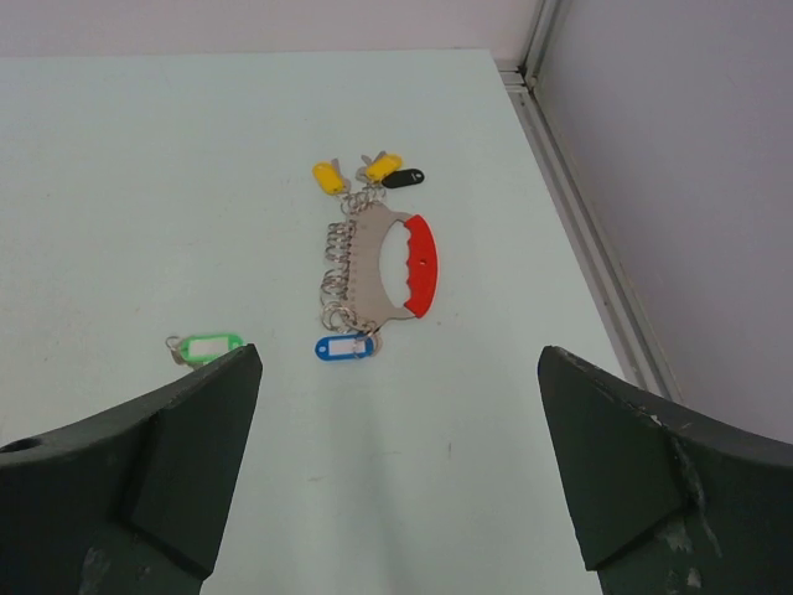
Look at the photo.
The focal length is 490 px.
If you numbered the yellow tags near x=327, y=177 and the green key near x=208, y=346 from right to left, which would get number 1: the green key near x=208, y=346 or the yellow tags near x=327, y=177?
The yellow tags
Drawing a vertical line through the green key near x=208, y=346, how many of the blue key near x=343, y=348 and the green key near x=208, y=346 lie strictly to its left in the picture: none or one?
None
